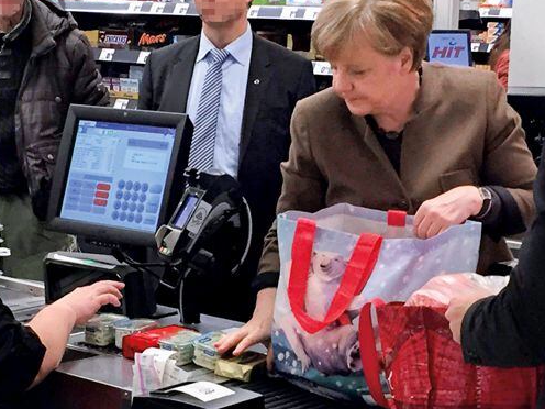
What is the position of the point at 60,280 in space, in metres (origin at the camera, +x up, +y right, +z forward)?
(-0.17, -0.47, 3.02)

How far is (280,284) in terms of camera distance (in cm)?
245

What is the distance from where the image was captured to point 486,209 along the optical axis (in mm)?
2429

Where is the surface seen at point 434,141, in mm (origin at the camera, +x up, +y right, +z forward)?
(124, 317, 2612)

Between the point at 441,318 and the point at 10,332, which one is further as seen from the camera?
the point at 10,332

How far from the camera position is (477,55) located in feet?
34.9

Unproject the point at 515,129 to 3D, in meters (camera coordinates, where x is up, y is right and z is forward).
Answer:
(0.15, 0.49, 2.66)

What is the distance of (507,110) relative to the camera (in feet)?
8.72

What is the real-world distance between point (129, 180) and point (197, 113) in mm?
1155

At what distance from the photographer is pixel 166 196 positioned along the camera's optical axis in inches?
114

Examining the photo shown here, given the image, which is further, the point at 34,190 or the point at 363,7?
the point at 34,190

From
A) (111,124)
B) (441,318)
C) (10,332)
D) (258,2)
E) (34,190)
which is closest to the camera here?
(441,318)

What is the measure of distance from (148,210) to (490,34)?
8545mm

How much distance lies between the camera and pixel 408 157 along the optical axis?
2627 millimetres

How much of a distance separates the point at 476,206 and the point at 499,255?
31cm

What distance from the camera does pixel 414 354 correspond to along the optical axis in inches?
83.9

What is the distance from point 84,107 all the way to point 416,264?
110cm

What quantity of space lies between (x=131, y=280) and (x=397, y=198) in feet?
2.34

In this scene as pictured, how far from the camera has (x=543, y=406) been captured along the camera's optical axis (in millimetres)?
1811

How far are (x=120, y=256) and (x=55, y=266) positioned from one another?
14 centimetres

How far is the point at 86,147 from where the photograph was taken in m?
3.06

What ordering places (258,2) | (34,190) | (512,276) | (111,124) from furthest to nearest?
1. (258,2)
2. (34,190)
3. (111,124)
4. (512,276)

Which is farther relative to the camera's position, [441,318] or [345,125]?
[345,125]
